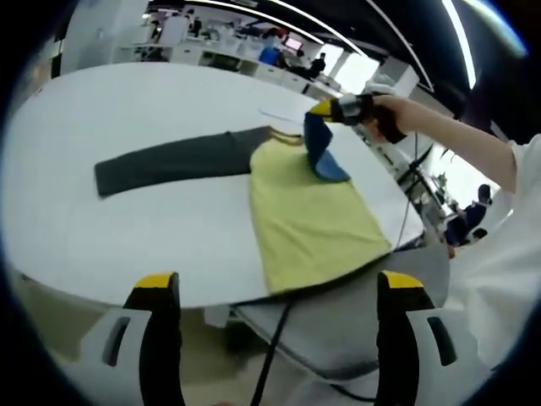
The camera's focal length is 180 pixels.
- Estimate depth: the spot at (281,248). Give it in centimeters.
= 27.6
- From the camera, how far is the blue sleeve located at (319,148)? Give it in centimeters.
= 38.2
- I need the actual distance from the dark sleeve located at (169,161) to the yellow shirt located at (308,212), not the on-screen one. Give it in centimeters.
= 29.1
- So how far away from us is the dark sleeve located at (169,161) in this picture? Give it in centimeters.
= 28.5
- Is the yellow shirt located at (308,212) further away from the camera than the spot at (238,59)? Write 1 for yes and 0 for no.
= 0
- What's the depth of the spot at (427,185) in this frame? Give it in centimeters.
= 72.5
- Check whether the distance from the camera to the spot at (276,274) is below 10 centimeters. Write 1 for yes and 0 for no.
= 0
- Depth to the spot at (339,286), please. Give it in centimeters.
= 28.8
